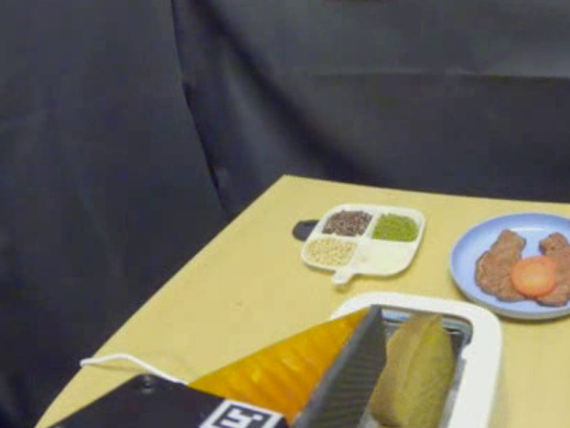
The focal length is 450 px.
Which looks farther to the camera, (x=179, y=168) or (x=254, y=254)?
(x=179, y=168)

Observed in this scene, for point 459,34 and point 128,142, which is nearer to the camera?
point 459,34

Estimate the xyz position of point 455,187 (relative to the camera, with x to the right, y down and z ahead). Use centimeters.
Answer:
(32.4, -5.5, 82.0)

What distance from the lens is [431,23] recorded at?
670mm

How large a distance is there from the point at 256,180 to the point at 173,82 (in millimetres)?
305

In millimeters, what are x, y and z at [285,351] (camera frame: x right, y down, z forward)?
(-4, 48, 135)

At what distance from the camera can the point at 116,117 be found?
86.7cm

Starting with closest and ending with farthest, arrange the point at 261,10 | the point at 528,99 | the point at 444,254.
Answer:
the point at 444,254
the point at 528,99
the point at 261,10

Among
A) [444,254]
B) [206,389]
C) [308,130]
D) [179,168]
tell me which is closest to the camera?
[206,389]

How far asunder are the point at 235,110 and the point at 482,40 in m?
0.534

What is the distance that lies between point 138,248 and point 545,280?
0.805 m

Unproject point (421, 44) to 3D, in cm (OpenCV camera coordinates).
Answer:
(22.2, -33.2, 69.9)

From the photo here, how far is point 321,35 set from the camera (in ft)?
2.553

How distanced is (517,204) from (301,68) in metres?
0.489

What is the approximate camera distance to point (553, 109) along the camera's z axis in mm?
639

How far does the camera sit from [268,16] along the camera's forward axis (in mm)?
799

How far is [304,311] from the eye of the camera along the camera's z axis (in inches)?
21.85

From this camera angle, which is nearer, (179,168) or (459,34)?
(459,34)

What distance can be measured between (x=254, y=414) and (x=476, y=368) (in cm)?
20.0

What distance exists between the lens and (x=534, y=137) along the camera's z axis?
2.247ft

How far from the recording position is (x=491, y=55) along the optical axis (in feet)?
2.125

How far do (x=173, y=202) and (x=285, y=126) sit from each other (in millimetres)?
326

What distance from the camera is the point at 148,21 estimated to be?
0.843 meters
